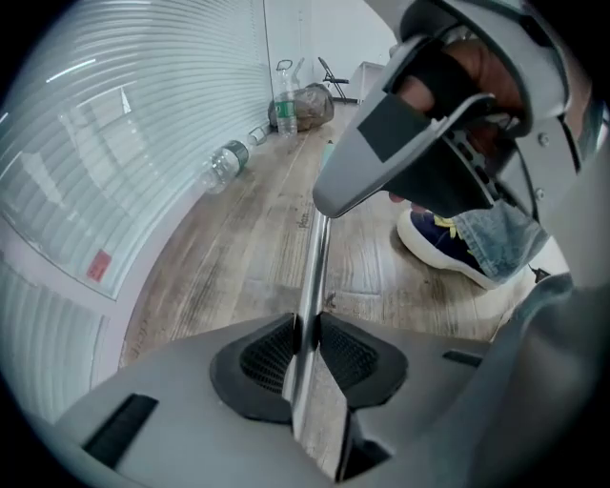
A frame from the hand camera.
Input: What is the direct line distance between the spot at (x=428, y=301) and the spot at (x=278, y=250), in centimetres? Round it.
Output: 24 centimetres.
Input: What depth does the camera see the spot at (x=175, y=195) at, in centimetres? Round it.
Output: 26 centimetres.
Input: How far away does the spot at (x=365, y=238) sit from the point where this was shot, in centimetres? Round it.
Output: 23 centimetres.
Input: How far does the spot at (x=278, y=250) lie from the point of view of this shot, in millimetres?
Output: 224 millimetres.
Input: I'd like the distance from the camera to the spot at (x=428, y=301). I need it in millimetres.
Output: 165 millimetres.
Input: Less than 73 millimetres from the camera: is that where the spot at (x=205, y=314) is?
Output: Nope.
